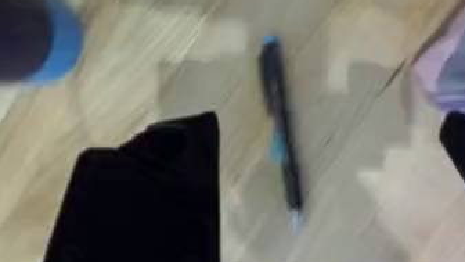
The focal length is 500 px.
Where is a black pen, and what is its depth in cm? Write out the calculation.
Position in the image: (270, 53)
Endpoints: (267, 36), (294, 227)
Apparent size = sqrt((294 - 267)**2 + (227 - 36)**2) = 193 px
Actual size ~ 14.6 cm
Depth = focal length * actual size / apparent size = 500 * 14.6 / 193 = 37.8 cm
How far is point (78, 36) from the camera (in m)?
0.38
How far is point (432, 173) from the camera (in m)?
0.38
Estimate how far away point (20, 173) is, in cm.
39.8
